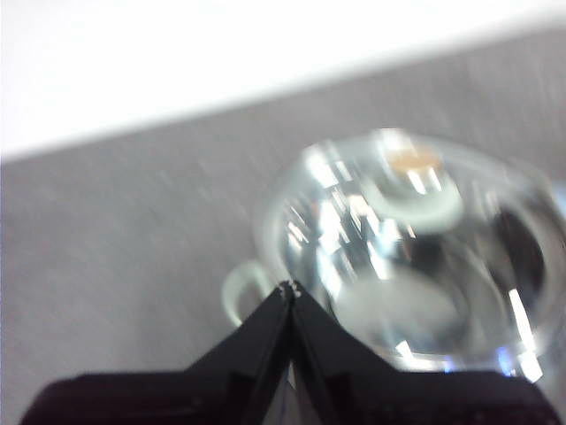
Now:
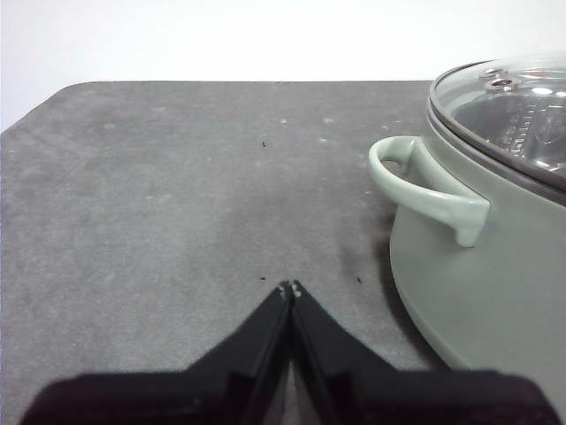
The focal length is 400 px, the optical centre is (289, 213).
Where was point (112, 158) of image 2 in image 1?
[14, 266]
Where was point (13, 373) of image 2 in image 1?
out of view
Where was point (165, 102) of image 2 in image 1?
[44, 176]
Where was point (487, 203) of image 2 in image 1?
hidden
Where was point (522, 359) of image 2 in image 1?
hidden
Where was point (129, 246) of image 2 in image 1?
[60, 360]
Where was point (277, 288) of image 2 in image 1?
on the gripper
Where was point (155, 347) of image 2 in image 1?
out of view
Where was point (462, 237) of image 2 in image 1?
hidden
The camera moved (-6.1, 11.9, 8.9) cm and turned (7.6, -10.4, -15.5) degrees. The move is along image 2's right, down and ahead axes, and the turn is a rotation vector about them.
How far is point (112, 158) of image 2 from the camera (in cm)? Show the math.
In image 1: (14, 266)
Lens distortion: small
With the camera's turn undone = (14, 266) rotated by (-7.6, 10.4, 15.5) degrees = (96, 252)
Parallax in y = 252 - 158 = 94 px
Pixels from centre = 252 - 213 = 39 px
Depth = (focal length · move down - pixels from centre · move ahead) / parallax = (400 · 11.9 - 39 · 8.9) / 94 = (4760 - 347.1) / 94 = 4412.9 / 94 = 46.9 cm
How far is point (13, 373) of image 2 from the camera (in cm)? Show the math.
In image 1: out of view, so can't triangulate
Depth ≈ 23.9 cm
